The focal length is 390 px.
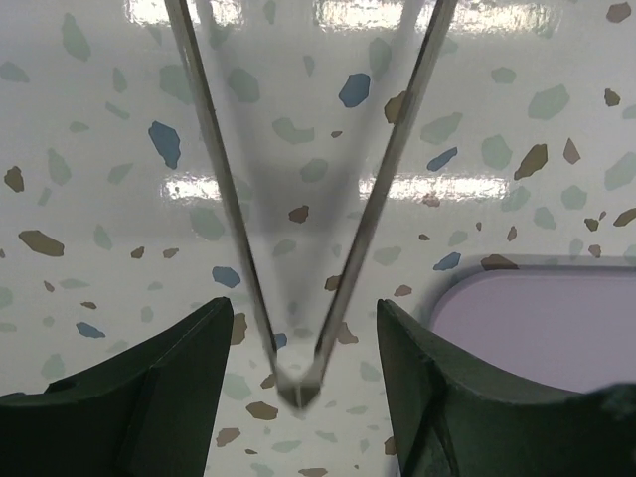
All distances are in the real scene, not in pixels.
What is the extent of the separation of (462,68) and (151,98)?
0.14m

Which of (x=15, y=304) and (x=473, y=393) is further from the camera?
(x=15, y=304)

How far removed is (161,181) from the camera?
184 mm

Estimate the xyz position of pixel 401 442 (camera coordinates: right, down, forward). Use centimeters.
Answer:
(2.1, 5.6, 10.7)

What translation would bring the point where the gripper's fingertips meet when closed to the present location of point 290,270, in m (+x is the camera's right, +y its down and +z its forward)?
(-0.010, -0.009, 0.060)

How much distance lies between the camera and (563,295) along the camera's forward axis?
224 millimetres

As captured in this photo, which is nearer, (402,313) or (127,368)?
(127,368)

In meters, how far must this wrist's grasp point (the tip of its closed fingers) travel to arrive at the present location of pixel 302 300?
0.07

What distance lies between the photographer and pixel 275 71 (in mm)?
166

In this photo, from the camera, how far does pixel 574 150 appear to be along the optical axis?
7.45 inches

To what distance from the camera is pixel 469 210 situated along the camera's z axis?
20.0cm

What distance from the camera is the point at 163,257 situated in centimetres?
20.1

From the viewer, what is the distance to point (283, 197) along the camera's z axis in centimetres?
19.1

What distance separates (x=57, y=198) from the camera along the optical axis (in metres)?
0.18

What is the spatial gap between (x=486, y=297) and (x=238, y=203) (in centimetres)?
14.7

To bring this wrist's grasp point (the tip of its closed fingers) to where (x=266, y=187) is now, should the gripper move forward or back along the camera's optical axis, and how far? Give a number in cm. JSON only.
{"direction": "forward", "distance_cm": 4.0}

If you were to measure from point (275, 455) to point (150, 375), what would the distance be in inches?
9.02

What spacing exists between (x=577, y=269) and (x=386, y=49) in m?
0.16

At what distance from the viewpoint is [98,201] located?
186mm

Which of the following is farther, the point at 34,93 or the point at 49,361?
the point at 49,361

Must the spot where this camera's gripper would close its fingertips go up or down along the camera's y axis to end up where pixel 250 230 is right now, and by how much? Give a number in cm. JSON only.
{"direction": "up", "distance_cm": 3.0}

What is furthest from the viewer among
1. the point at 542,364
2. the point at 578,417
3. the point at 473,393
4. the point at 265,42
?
the point at 542,364

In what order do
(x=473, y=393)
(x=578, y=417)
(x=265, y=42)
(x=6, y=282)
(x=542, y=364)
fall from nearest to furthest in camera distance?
(x=578, y=417) < (x=473, y=393) < (x=265, y=42) < (x=6, y=282) < (x=542, y=364)

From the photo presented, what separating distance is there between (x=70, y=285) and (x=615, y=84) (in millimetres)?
288

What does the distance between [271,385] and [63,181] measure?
16.1 centimetres

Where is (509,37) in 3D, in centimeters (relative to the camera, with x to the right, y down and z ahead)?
(8.0, -8.8, 16.6)

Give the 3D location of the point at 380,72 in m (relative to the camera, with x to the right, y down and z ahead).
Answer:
(0.024, -0.074, 0.169)
